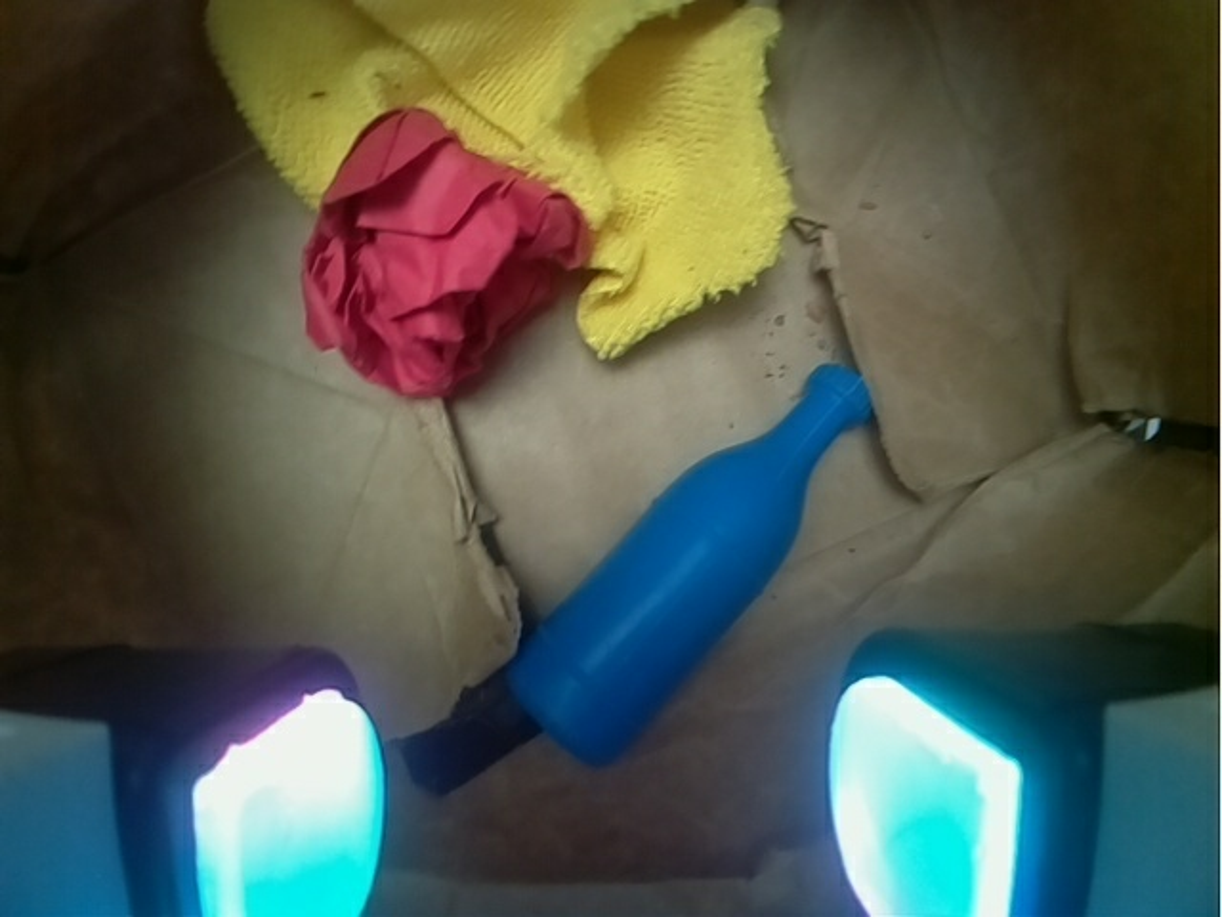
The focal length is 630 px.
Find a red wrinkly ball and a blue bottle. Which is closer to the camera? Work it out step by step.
Red wrinkly ball: pixel (428, 260), depth: about 11.4 cm
Blue bottle: pixel (678, 574), depth: about 14.2 cm
Compare the depths: 11.4 < 14.2
Answer: red wrinkly ball
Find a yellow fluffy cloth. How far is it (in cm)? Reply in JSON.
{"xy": [573, 115], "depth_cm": 14.2}
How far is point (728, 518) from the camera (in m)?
0.144
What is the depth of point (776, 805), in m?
0.157
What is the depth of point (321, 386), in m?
0.164
